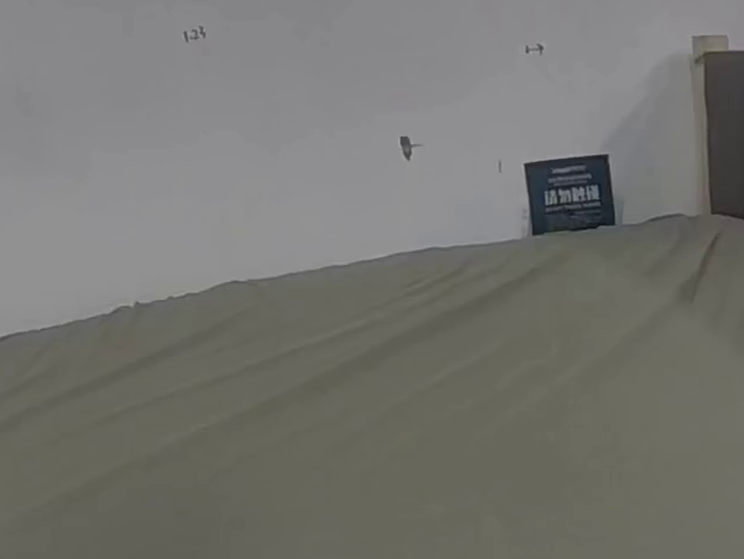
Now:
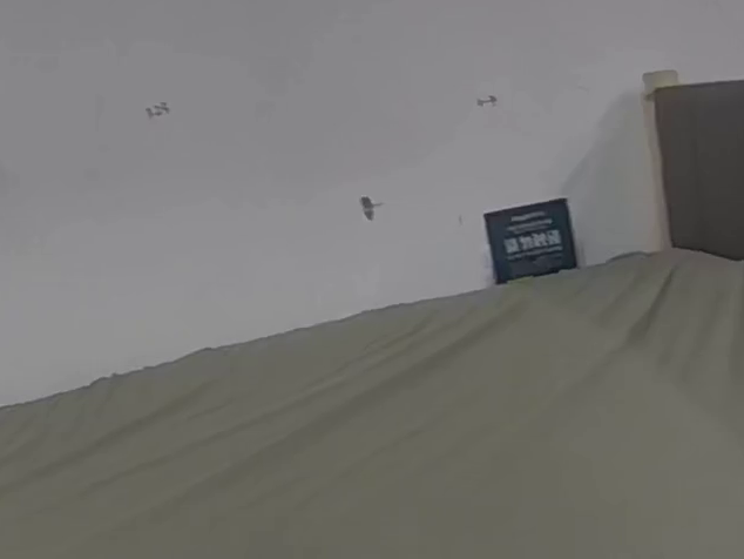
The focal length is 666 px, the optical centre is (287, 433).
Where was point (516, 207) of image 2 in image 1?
[557, 159]
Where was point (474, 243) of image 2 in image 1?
[513, 192]
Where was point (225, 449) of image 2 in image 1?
[258, 382]
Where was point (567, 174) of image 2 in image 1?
[609, 130]
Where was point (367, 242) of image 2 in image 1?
[405, 185]
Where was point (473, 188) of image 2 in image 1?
[515, 138]
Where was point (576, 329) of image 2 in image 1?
[621, 285]
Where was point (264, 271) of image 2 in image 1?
[295, 207]
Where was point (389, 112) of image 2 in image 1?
[433, 52]
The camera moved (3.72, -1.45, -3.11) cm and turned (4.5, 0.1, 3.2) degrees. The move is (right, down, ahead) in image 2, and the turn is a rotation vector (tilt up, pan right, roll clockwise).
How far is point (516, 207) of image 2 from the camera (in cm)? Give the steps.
In image 1: (557, 159)
Lens distortion: too large to triangulate
Depth ≈ 120.7 cm
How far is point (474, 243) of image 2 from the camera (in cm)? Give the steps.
In image 1: (513, 192)
Lens distortion: too large to triangulate
Depth ≈ 123.8 cm
